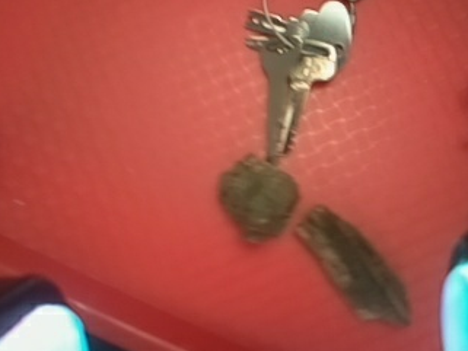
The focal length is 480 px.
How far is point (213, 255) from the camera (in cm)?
22.4
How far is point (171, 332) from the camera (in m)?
0.212
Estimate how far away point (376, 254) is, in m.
0.209
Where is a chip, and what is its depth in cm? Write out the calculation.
Pixel: (353, 267)
Endpoints: (311, 211), (401, 325)
Span in the image = sqrt((401 - 311)^2 + (325 - 211)^2) = 145 px
Actual span ≈ 6.3 cm
Distance = focal length * actual span / span in the image = 480 * 6.3 / 145 = 20.9 cm
